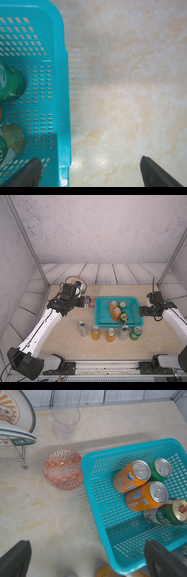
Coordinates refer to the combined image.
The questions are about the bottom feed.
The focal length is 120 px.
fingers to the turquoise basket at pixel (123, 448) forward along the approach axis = 11.0 inches
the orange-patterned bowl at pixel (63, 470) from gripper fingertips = 12.0 inches
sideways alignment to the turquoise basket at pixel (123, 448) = Right: 4.4 inches
